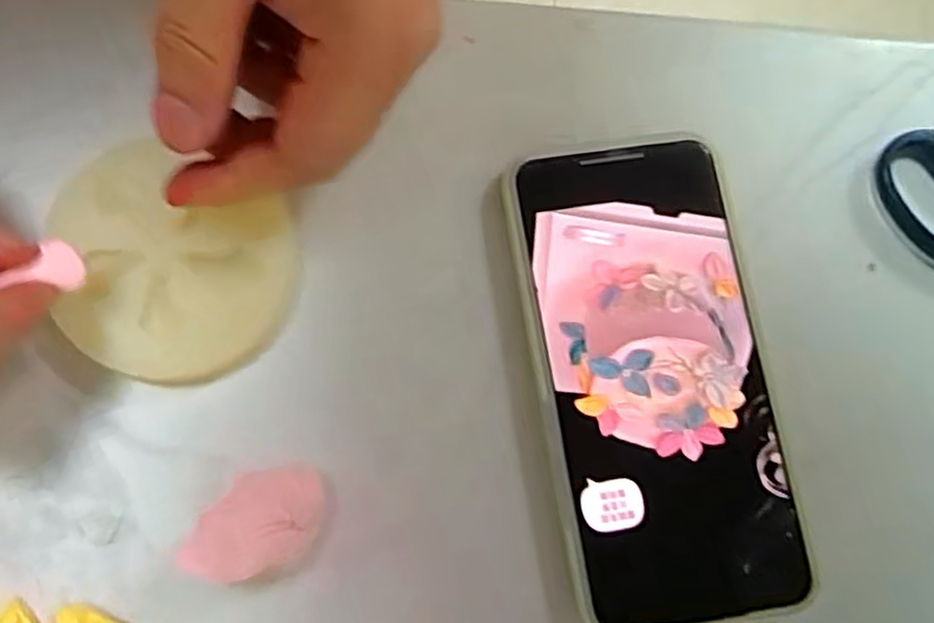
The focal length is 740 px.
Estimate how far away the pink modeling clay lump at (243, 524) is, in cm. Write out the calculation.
Edges: (316, 469), (207, 579)
Physical span ≈ 4.9 cm
Span in the image = √((316 - 207)² + (579 - 469)²) = 155 px
Depth = focal length · physical span / span in the image = 740 · 4.9 / 155 = 23.4 cm
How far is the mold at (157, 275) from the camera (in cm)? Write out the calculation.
Edges: (48, 235), (297, 235)
Physical span ≈ 8.5 cm
Span in the image = 297 - 48 = 249 px
Depth = focal length · physical span / span in the image = 740 · 8.5 / 249 = 25.3 cm
